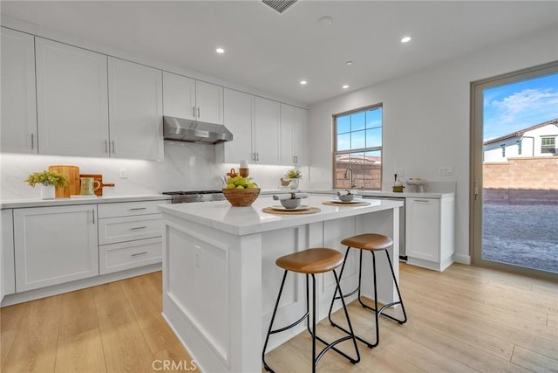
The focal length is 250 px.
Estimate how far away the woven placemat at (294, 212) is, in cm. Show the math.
Opposite edges: (262, 211), (320, 211)
Actual span ≈ 33.9 cm
Span in the image = 320 - 262 = 58 px
Distance = focal length × actual span / span in the image = 250 × 33.9 / 58 = 146.1 cm
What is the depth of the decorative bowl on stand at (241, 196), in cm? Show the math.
Opposite edges: (222, 192), (260, 191)
Actual span ≈ 25.3 cm
Span in the image = √((260 - 222)² + (192 - 191)²) = 38 px
Distance = focal length × actual span / span in the image = 250 × 25.3 / 38 = 166.4 cm
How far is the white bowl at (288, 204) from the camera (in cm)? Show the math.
Opposite edges: (279, 200), (300, 200)
Actual span ≈ 12.8 cm
Span in the image = 300 - 279 = 21 px
Distance = focal length × actual span / span in the image = 250 × 12.8 / 21 = 152.4 cm
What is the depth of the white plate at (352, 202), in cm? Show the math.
Opposite edges: (331, 200), (364, 201)
Actual span ≈ 26.6 cm
Span in the image = √((364 - 331)² + (201 - 200)²) = 33 px
Distance = focal length × actual span / span in the image = 250 × 26.6 / 33 = 201.5 cm
